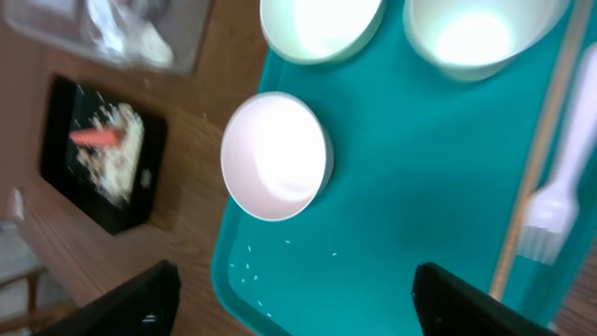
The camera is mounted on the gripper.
If the end effector travels 400 mm straight along where it's pointed, does it stop short of the bowl at pixel column 276, row 145? Return a boolean.
False
Looking down the gripper's axis, how far ahead of the tips is the teal tray at pixel column 432, row 134 in millimeters? Roughly is fine. Reply in plain English.
About 175 mm, forward only.
Where's the teal tray at pixel column 432, row 134 relative to the claw, left or right? Reply in plain English.
I'm going with right.
how much do we shift the wrist sideways to center the fingers on the bowl at pixel column 276, row 145
Give it in millimeters. Roughly is fine. Reply in plain English.
Maybe 22 mm to the left.
